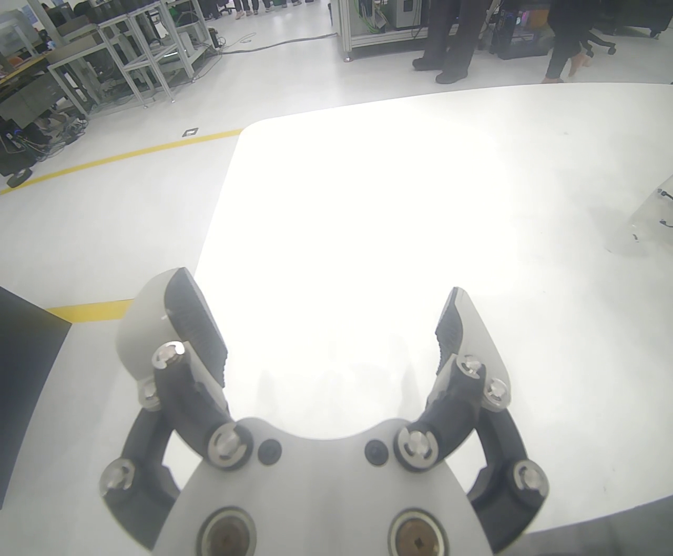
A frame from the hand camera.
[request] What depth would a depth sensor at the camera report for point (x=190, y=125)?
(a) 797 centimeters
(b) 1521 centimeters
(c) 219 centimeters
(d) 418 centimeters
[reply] c
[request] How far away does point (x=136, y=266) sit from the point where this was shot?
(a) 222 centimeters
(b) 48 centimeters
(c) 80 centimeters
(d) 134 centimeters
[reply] d
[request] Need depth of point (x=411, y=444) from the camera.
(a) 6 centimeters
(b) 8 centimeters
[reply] a
